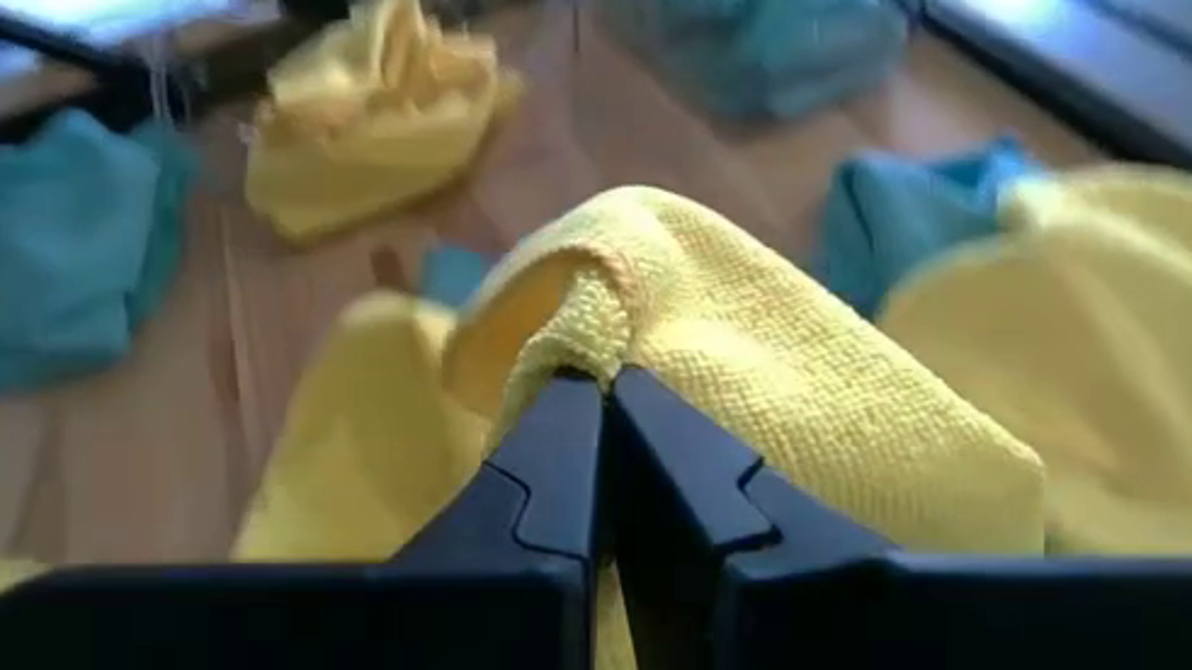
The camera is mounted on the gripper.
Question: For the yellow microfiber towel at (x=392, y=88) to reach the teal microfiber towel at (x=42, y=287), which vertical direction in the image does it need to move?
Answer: down

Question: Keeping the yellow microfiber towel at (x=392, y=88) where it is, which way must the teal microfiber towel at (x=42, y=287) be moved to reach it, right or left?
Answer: right

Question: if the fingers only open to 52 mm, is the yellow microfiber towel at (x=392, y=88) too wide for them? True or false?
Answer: True

